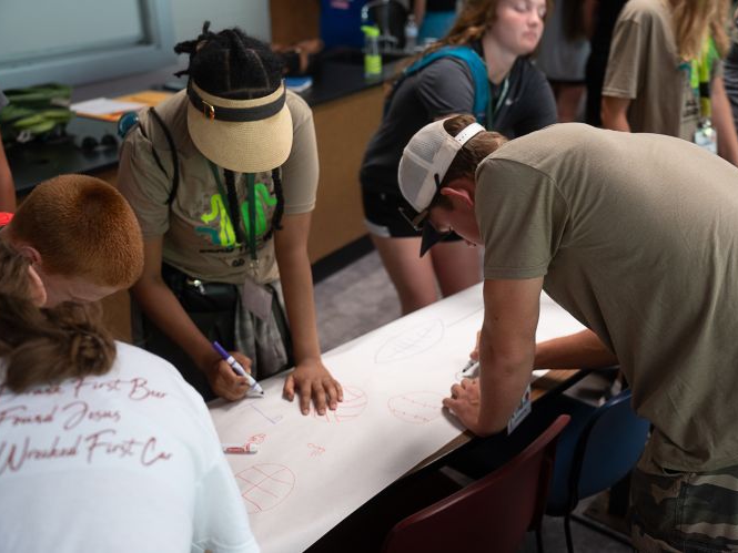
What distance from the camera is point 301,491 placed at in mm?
1309

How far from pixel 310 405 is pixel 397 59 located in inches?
116

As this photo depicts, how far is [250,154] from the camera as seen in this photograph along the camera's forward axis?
1.40m

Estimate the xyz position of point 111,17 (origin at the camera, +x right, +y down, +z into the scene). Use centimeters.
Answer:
(-122, -124, 353)

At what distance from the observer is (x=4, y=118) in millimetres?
2629

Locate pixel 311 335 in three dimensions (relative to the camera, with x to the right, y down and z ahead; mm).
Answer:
(-135, 138, 1728)

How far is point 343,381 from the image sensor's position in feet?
5.37

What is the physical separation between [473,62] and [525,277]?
109 cm

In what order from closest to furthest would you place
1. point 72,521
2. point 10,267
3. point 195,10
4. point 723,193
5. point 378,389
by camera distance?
point 72,521
point 10,267
point 723,193
point 378,389
point 195,10

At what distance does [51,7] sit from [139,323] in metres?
2.17

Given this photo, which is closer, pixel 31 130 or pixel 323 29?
pixel 31 130

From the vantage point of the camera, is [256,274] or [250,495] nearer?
[250,495]

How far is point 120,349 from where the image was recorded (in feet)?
2.82

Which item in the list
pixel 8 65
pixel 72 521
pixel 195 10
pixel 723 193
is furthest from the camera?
pixel 195 10

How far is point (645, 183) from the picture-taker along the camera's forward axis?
43.6 inches

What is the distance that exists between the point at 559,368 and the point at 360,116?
2.22 m

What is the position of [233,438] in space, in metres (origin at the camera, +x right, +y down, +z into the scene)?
(-0.27, 0.32, 1.45)

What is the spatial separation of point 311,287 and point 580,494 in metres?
0.81

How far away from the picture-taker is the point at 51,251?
113cm

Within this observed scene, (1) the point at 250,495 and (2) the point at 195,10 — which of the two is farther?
(2) the point at 195,10

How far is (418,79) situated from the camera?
2.07 meters

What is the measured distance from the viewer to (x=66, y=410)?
77 cm

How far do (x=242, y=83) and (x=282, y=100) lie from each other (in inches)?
3.8
